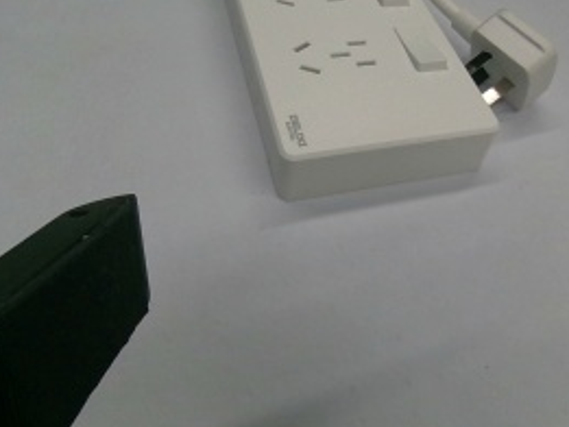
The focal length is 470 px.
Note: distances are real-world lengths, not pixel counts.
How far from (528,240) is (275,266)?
0.10m

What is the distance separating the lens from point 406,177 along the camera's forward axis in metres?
0.18

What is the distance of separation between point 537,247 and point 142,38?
19.5 centimetres

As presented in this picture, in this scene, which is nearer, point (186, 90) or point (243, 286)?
point (243, 286)

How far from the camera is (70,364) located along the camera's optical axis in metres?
0.07

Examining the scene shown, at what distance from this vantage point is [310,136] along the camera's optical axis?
0.17m

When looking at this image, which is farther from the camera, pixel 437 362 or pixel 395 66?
pixel 395 66

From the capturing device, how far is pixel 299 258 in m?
0.17

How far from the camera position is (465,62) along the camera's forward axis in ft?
0.74

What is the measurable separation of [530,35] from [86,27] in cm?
19.8

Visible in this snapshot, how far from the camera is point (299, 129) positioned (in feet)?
0.55

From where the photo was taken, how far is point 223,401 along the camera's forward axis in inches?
5.55

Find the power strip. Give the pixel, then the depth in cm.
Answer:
(349, 66), 18.6 cm

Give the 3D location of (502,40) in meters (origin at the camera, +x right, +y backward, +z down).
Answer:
(0.092, -0.188, -0.073)

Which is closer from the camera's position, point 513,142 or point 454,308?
point 454,308

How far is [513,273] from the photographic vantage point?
164mm

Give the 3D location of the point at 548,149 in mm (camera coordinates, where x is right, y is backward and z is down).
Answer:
(117, -196, -29)

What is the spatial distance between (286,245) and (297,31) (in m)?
0.09
